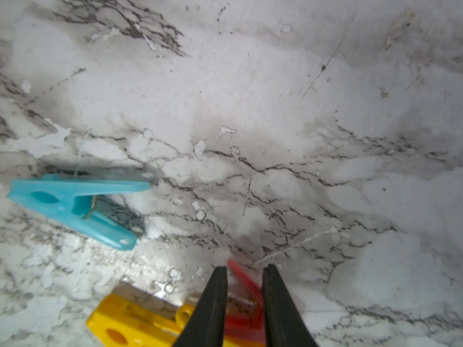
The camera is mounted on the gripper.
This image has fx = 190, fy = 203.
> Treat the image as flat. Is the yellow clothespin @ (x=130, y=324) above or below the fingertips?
Below.
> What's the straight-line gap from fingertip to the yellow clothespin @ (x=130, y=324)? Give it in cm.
5.8 centimetres.
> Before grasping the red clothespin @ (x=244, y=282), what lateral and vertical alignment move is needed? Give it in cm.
0.1 centimetres left, 1.2 centimetres down.
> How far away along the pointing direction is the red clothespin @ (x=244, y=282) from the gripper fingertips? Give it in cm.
0.7 centimetres.
